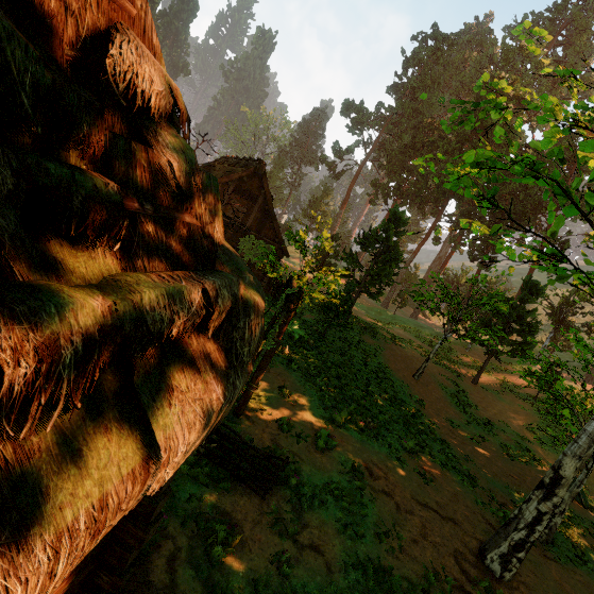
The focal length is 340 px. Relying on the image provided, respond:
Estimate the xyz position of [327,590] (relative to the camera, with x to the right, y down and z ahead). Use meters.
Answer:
(0.58, 5.36, 6.19)

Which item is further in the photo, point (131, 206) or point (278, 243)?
point (278, 243)

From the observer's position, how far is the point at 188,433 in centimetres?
215

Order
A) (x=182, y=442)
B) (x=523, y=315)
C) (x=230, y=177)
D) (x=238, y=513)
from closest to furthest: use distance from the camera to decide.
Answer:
(x=182, y=442)
(x=238, y=513)
(x=230, y=177)
(x=523, y=315)

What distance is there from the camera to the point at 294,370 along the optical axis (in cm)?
1326

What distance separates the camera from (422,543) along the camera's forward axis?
806 centimetres

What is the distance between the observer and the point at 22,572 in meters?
1.24

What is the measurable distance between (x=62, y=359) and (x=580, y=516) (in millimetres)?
19732

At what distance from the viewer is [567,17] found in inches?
1891

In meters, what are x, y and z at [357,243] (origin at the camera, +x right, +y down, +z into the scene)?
(4.27, -3.71, 23.51)

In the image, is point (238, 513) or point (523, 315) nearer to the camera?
point (238, 513)

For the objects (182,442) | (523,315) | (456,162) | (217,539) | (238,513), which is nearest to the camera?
(182,442)

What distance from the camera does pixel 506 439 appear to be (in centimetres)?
1774

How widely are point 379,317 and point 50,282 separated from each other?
39.8m

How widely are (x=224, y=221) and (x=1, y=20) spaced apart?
855 inches

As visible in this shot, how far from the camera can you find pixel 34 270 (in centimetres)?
156

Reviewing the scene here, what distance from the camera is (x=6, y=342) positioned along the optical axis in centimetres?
120

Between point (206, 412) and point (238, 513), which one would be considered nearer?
point (206, 412)

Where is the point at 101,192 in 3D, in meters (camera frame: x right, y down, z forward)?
(-1.03, -0.55, 1.85)

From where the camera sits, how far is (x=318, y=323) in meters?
21.2

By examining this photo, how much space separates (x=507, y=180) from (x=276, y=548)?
374 inches

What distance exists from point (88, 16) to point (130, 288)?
5.95ft

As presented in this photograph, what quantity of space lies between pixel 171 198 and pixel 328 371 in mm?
13237
